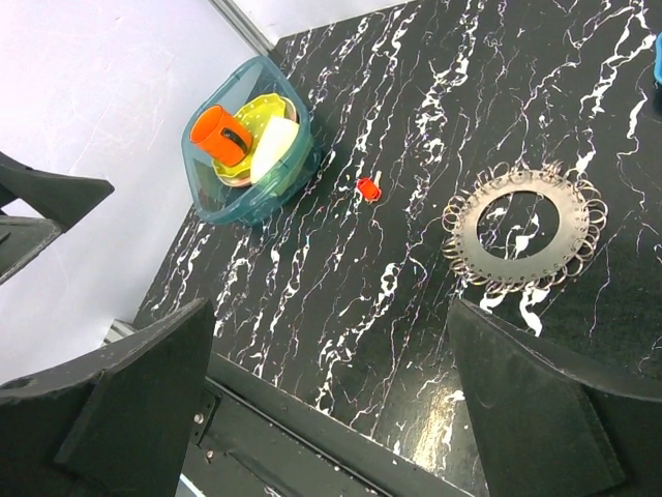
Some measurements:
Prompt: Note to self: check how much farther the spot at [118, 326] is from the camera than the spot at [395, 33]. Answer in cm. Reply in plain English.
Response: Seen from the camera, the spot at [118, 326] lies further off than the spot at [395, 33] by about 11 cm.

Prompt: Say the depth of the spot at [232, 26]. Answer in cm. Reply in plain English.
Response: The camera depth at the spot at [232, 26] is 93 cm.

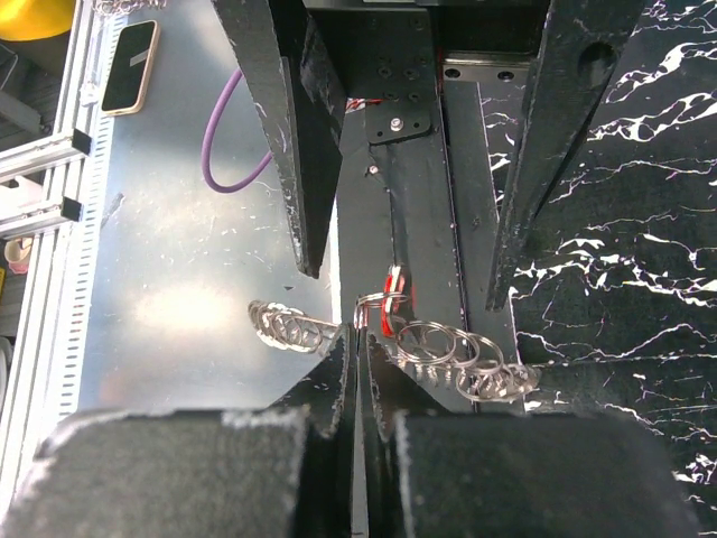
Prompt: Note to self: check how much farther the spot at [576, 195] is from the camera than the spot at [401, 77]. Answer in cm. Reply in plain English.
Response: Seen from the camera, the spot at [576, 195] lies further off than the spot at [401, 77] by about 23 cm.

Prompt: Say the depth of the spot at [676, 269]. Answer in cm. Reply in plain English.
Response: The camera depth at the spot at [676, 269] is 36 cm.

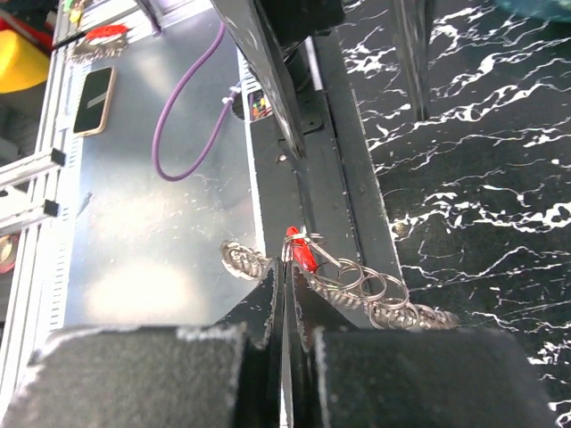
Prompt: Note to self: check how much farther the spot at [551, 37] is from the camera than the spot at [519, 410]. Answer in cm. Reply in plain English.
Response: Seen from the camera, the spot at [551, 37] lies further off than the spot at [519, 410] by about 41 cm.

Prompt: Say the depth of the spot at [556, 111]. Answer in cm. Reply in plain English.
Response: The camera depth at the spot at [556, 111] is 41 cm.

